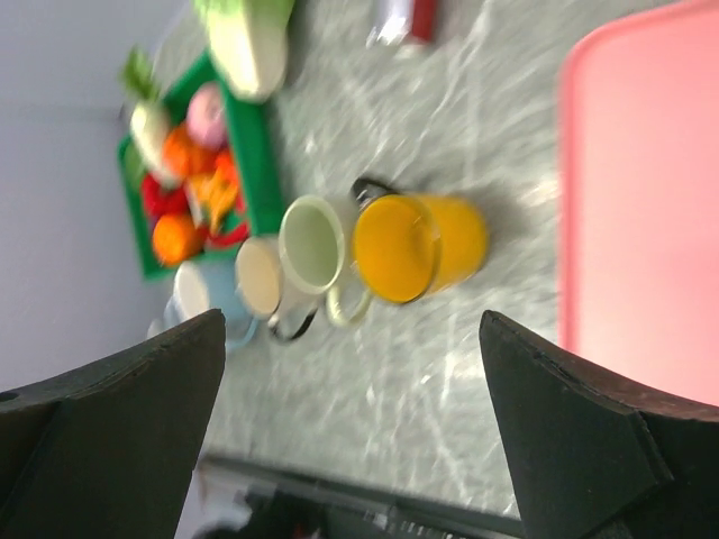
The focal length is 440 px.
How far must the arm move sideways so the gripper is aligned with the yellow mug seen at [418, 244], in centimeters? Right 5.3 centimeters.
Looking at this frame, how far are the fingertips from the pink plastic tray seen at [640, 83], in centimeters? 27.6 centimeters.
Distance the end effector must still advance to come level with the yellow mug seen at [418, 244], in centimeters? 21.1 centimeters.
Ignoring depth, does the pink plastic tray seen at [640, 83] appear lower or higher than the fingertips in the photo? Higher.
